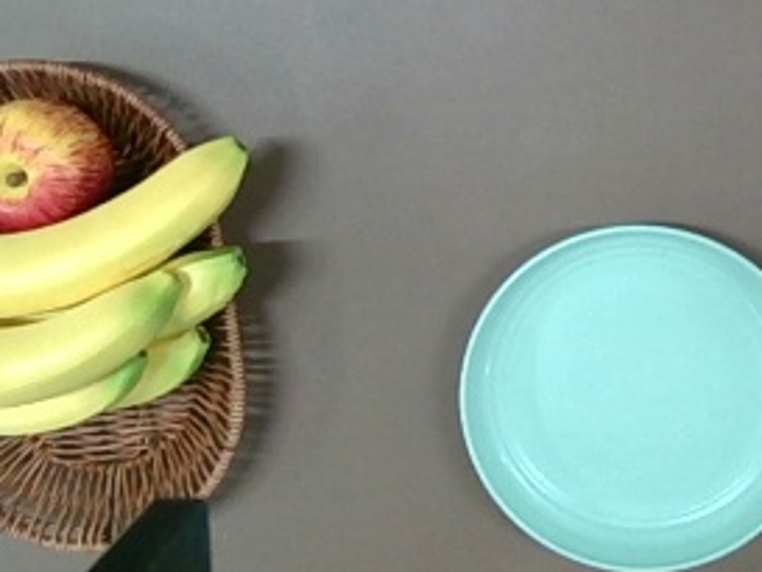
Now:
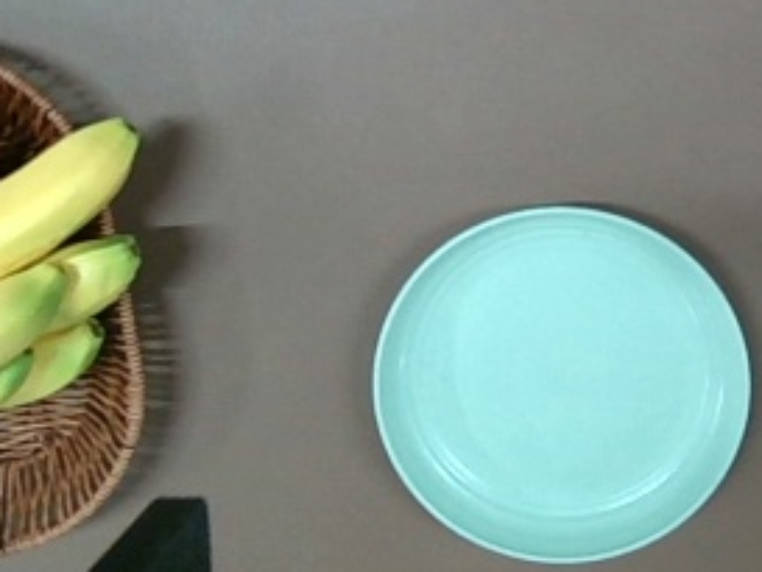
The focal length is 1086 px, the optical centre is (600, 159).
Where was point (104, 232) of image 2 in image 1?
[214, 244]
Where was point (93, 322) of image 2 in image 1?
[201, 329]
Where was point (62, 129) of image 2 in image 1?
[178, 148]
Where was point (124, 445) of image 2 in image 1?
[225, 447]
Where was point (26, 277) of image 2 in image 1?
[144, 283]
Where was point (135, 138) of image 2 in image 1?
[244, 156]
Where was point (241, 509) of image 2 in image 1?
[330, 513]
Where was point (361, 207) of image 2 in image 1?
[450, 226]
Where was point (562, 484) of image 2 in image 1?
[637, 496]
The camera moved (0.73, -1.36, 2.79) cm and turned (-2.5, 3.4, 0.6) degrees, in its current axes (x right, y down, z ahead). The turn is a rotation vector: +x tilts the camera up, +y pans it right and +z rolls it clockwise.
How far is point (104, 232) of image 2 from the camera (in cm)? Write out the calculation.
In image 1: (214, 244)
Lens distortion: small
With the camera's turn undone = (214, 244) rotated by (2.5, -3.4, -0.6) degrees = (142, 202)
Shift in x = 142 − 104 = 38 px
Pixels from centre = 142 − 600 = -458 px
Depth = (focal length × move right − pixels from centre × move ahead) ÷ shift = (1086 × 0.73 − (-458) × 2.79) ÷ 38 = (792.78 − (-1277.82)) ÷ 38 = 2070.6 ÷ 38 = 54.5 cm
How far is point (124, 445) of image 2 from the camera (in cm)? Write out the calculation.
In image 1: (225, 447)
Lens distortion: small
With the camera's turn undone = (225, 447) rotated by (2.5, -3.4, -0.6) degrees = (159, 407)
Shift in y = 407 − 445 = -38 px
Pixels from centre = 407 − 159 = 248 px
Depth = (focal length × move down − pixels from centre × move ahead) ÷ shift = (1086 × (-1.36) − 248 × 2.79) ÷ (-38) = (-1476.96 − 691.92) ÷ (-38) = -2168.88 ÷ (-38) = 57.1 cm
